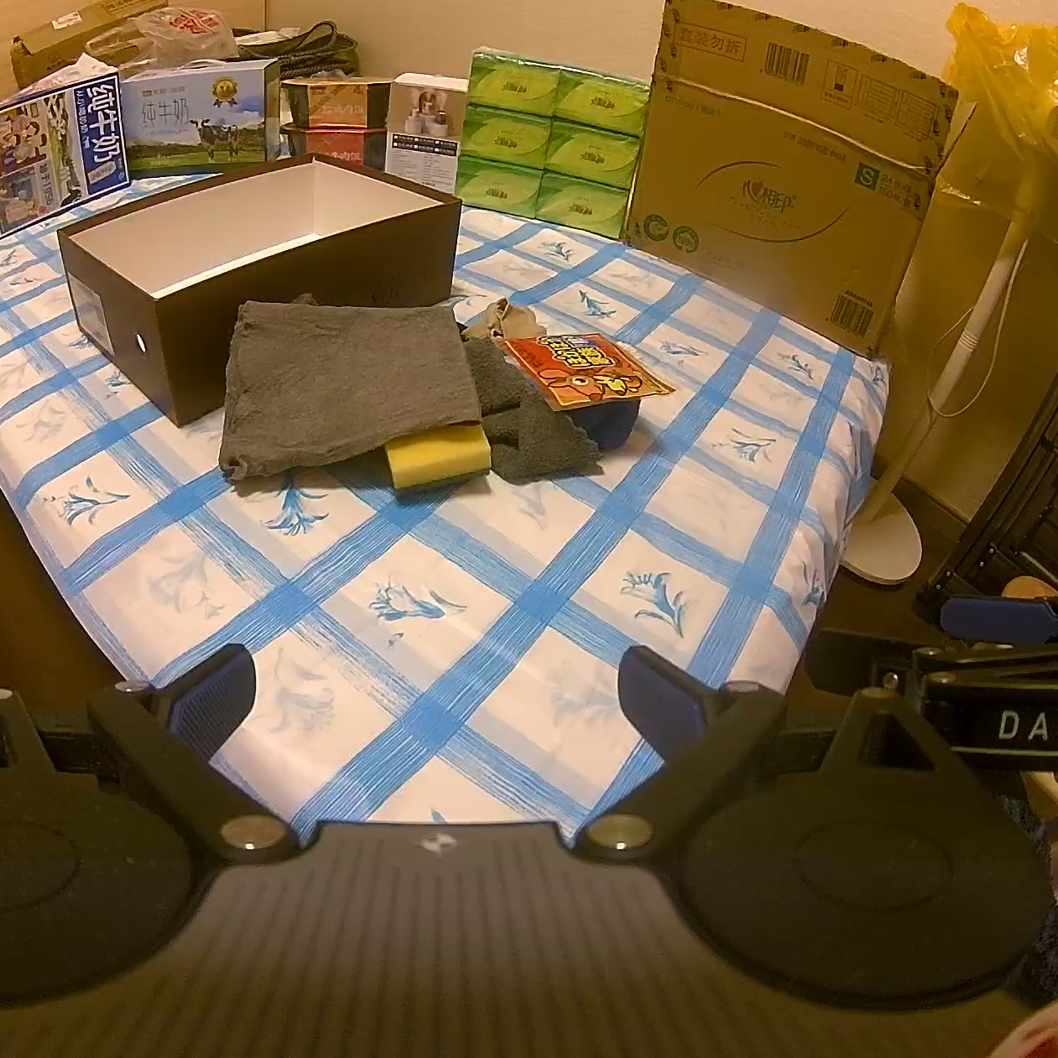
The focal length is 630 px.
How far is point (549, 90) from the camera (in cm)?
74.8
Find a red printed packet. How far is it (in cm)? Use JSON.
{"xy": [580, 370], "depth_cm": 49.3}
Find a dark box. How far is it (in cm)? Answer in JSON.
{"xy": [160, 272], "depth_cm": 62.6}
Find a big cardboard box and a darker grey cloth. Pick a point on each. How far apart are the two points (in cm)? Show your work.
Big cardboard box: at (794, 147), depth ≈ 59.6 cm
Darker grey cloth: at (323, 385), depth ≈ 45.7 cm
Offset in the image plane ≈ 63.8 cm
Depth offset = 59.6 − 45.7 = 13.9 cm
Distance = √(offset in the image plane² + depth offset²) = √(63.8² + 13.9²) = 65.3 cm
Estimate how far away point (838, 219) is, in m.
0.612
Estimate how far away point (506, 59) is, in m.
0.737
